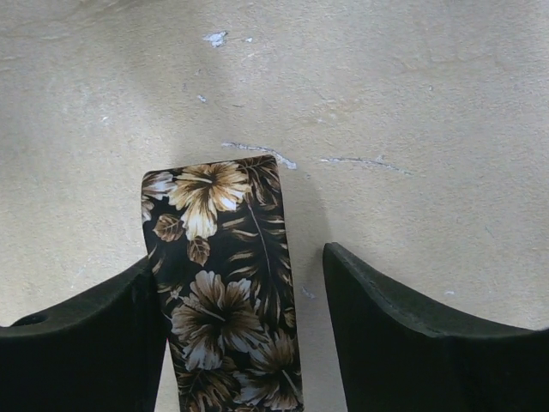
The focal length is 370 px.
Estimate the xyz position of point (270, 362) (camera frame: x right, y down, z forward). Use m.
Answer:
(-0.001, 0.047, 0.110)

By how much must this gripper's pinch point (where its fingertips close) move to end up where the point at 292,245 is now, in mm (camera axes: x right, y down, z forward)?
(17, -1, 4)

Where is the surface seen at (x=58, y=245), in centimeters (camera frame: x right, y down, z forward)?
(-9.1, 1.6, 15.1)

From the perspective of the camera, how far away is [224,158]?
0.147 meters

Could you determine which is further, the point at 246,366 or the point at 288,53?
the point at 288,53

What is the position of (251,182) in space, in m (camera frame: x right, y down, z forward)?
(-0.007, -0.007, 0.113)

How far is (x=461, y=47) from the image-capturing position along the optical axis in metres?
0.144

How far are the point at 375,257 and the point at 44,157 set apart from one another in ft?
0.463

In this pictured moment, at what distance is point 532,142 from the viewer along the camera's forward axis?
5.90 inches

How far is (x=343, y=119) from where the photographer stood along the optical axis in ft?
0.481

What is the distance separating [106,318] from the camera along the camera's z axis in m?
0.076

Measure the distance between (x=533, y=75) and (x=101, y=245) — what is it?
183mm

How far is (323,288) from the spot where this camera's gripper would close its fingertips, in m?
0.035

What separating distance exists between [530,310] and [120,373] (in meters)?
0.162

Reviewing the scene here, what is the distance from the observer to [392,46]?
14.3cm

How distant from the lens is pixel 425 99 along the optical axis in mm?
146

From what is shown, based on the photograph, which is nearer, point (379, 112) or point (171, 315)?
point (171, 315)

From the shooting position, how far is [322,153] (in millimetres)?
148

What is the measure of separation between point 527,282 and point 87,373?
167 mm

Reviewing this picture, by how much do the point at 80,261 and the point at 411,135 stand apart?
14.5cm

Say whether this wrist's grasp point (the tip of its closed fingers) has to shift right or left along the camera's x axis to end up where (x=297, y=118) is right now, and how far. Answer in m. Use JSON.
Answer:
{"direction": "right", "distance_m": 0.019}

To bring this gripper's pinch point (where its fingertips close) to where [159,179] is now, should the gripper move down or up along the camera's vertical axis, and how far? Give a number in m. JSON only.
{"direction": "up", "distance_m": 0.026}

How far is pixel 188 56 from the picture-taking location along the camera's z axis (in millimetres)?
142
